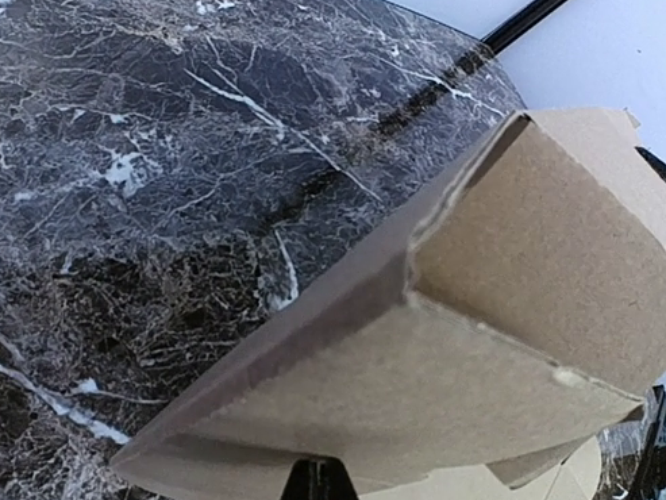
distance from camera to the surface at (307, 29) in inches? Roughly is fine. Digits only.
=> 15
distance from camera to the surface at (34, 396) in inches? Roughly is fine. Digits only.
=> 6
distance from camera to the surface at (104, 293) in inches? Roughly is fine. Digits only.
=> 8
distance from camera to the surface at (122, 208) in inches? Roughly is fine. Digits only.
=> 8
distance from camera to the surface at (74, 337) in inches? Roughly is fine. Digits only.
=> 7
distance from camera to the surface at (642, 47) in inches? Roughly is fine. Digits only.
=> 25
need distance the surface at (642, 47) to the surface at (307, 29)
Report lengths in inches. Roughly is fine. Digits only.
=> 25
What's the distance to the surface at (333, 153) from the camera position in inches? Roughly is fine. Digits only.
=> 13
